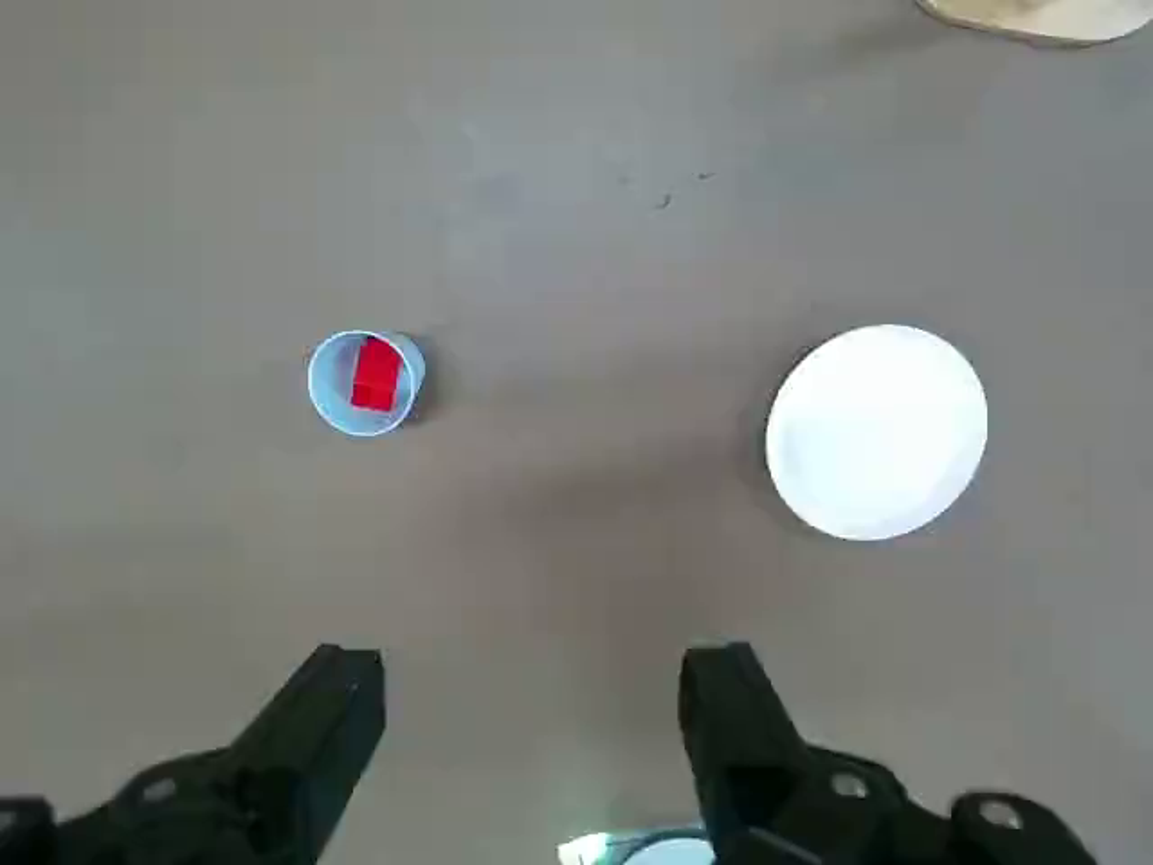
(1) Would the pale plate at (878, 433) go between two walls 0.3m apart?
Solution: yes
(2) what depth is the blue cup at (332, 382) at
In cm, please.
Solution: roughly 52.4cm
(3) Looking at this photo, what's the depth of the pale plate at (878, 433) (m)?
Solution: roughly 0.585m
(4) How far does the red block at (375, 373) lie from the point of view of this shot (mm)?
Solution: roughly 534mm
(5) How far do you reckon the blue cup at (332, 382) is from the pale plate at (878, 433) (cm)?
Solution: roughly 44.3cm
